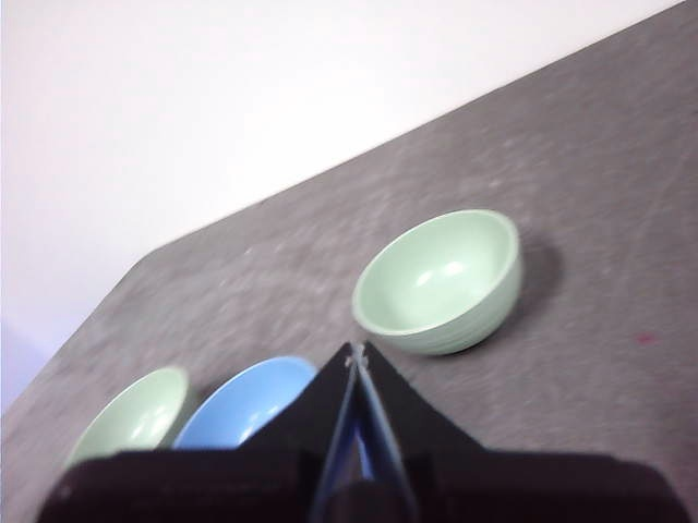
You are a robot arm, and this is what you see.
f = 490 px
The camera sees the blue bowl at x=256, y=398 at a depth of 40.7 centimeters.
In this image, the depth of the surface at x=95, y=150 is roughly 94.9 centimeters.
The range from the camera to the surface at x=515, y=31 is 66.5 centimeters.
